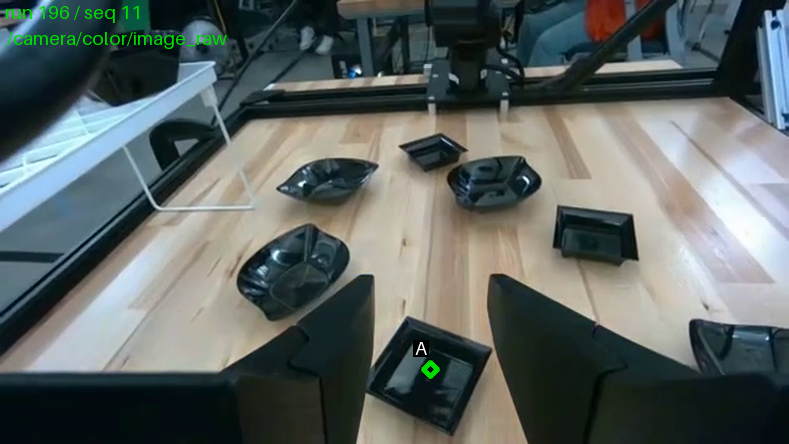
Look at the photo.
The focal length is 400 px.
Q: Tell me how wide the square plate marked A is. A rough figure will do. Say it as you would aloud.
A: Six centimetres.
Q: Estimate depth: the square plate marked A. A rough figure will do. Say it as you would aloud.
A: Twenty-five centimetres.
